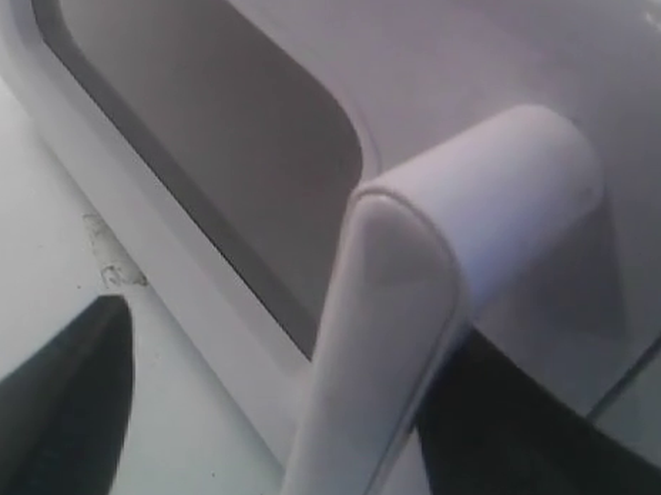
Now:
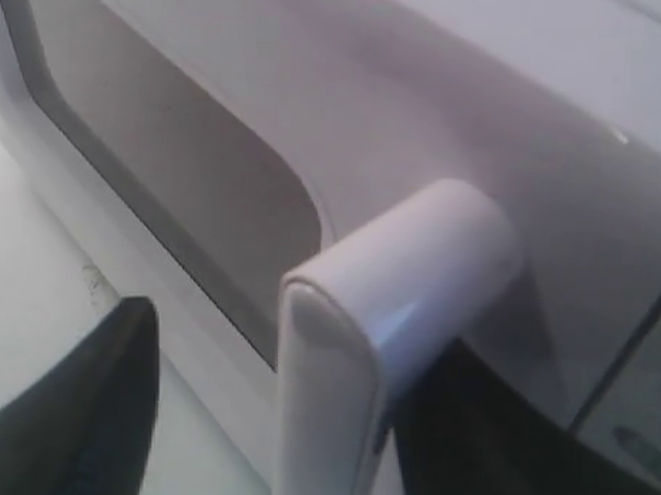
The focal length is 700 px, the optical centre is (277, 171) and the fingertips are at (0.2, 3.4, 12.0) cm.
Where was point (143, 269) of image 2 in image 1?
[150, 218]
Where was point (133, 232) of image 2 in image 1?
[140, 176]
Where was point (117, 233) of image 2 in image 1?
[124, 178]
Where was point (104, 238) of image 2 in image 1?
[110, 182]
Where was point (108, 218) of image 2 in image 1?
[116, 161]
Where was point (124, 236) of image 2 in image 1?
[131, 181]
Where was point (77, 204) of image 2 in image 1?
[84, 146]
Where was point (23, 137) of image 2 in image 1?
[32, 80]
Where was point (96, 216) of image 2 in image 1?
[103, 159]
